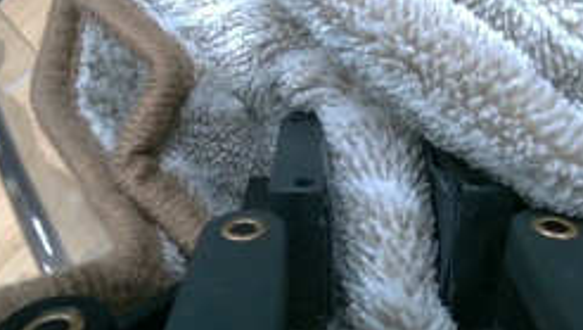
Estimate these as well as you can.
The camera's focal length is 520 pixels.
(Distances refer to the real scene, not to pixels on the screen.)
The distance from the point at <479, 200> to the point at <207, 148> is 5 cm.
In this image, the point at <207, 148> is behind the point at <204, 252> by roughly 4 cm.
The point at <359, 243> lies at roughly 9 cm from the camera.
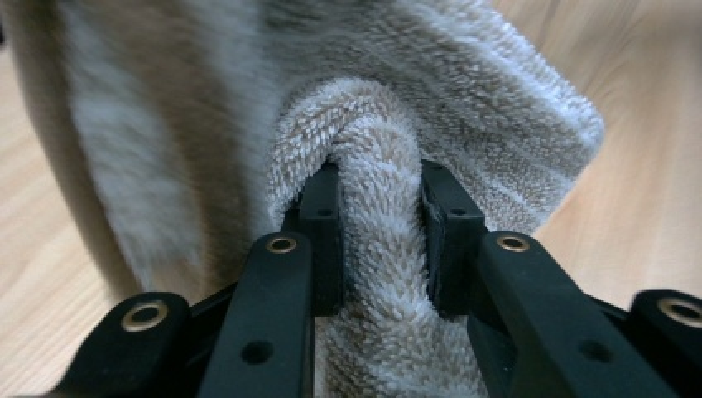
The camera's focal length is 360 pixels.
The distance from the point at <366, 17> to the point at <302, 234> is 6 cm.
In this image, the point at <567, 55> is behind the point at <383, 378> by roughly 20 cm.
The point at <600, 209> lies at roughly 20 cm from the camera.
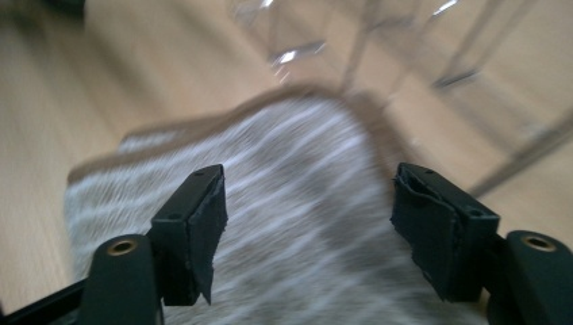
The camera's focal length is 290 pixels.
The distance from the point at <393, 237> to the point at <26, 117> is 24 cm.
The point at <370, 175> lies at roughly 18 cm from the camera.
